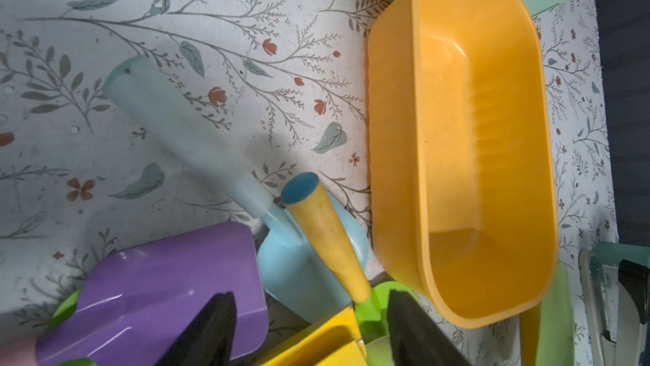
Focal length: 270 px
Question: Is the purple shovel left or right of the robot hand?
Answer: Left.

Question: Forward distance along the gripper's pointing direction, fingertips to the purple shovel?
Answer: 26 mm.

